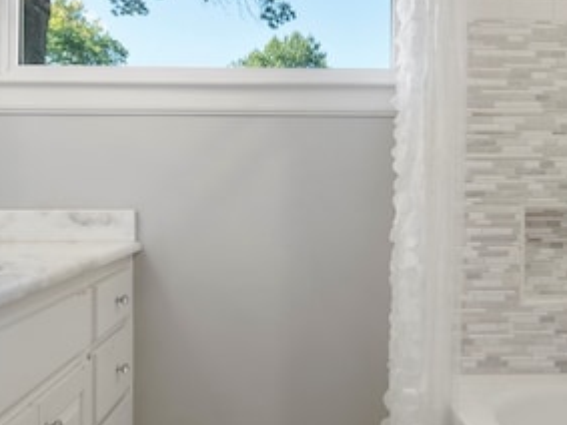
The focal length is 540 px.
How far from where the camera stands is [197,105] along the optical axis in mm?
1739

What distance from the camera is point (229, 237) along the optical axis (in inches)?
69.5

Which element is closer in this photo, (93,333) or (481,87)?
(93,333)

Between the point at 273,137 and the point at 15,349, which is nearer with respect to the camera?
the point at 15,349

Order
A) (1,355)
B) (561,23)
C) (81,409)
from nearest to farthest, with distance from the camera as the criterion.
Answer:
(1,355) → (81,409) → (561,23)

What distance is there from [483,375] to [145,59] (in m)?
1.53

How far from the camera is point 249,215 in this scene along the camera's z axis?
1.76 metres

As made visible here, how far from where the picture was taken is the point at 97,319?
1.40m

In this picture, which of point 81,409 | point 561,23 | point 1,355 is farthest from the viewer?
point 561,23

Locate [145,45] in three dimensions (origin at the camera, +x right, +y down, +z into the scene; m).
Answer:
(-0.46, -0.57, 1.83)

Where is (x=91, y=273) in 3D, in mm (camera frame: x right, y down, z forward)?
(-464, 145, 1347)

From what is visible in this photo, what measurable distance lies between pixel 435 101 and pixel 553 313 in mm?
829

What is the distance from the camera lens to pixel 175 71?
5.82ft

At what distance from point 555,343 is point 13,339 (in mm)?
1556

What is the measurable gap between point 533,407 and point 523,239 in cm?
51

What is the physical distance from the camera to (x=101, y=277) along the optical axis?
4.65 ft

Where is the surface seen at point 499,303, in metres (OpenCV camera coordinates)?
(0.70, 0.29, 1.71)

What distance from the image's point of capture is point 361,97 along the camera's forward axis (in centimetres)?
173

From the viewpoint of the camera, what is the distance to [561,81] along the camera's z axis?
5.43 feet

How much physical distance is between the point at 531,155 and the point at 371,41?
2.15ft

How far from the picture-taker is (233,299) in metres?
1.77

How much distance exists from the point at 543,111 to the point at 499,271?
0.53 m
